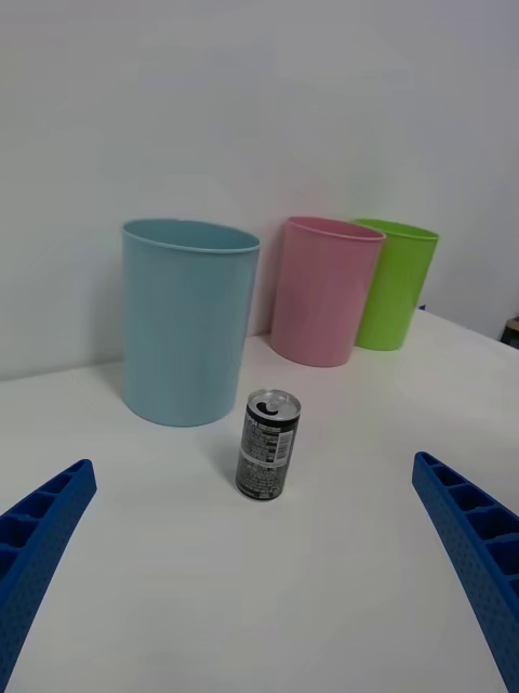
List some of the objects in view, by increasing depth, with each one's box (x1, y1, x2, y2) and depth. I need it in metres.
- black aluminum can: [236, 389, 301, 500], 0.389 m
- light blue trash bin: [123, 219, 260, 427], 0.443 m
- pink trash bin: [271, 217, 385, 367], 0.650 m
- green trash bin: [355, 219, 439, 351], 0.741 m

